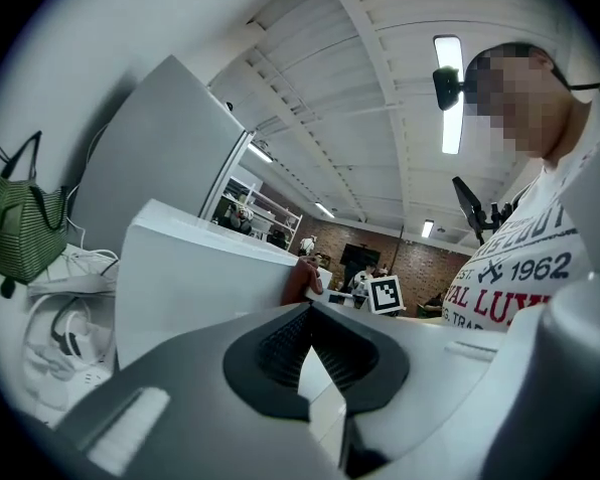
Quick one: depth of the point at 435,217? approximately 9.9 feet
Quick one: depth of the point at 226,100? approximately 6.5 feet
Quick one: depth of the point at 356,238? approximately 14.9 feet
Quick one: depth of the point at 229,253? approximately 0.6 feet
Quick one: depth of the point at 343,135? approximately 6.8 feet
